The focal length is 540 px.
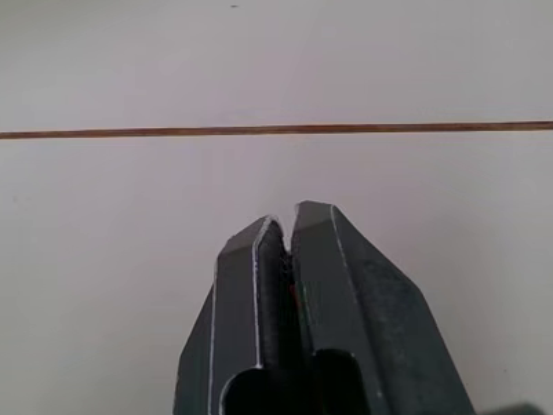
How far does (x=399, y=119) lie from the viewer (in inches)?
5.70

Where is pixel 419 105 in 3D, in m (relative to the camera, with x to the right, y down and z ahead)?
(0.037, -0.027, 0.146)

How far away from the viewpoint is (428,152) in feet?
0.44

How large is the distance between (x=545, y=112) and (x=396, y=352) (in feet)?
0.32

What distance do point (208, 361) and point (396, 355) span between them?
2.3 centimetres

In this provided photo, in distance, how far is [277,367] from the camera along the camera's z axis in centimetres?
6.5

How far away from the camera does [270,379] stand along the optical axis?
6.4cm

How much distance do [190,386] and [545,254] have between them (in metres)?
0.08

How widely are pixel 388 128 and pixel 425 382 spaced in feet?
0.31

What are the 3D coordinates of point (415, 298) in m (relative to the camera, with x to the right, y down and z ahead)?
(0.018, 0.012, 0.072)

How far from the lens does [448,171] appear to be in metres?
0.13

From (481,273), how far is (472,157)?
0.03m

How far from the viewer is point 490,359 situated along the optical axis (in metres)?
0.10

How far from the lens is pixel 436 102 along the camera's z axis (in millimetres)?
145

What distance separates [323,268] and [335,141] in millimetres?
77

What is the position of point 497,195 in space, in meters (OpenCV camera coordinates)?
(0.048, -0.003, 0.122)

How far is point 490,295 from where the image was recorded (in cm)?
10.8

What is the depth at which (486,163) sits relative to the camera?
129 millimetres
